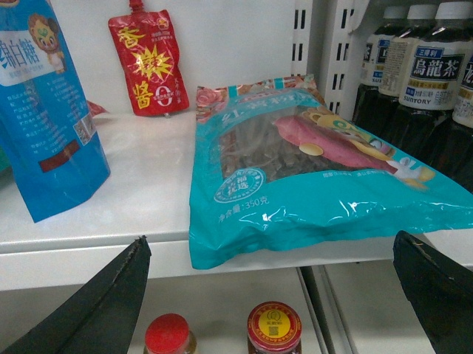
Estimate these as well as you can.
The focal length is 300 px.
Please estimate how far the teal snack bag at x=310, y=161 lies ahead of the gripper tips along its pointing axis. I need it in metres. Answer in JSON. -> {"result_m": 0.14}
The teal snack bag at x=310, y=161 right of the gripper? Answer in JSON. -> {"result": true}
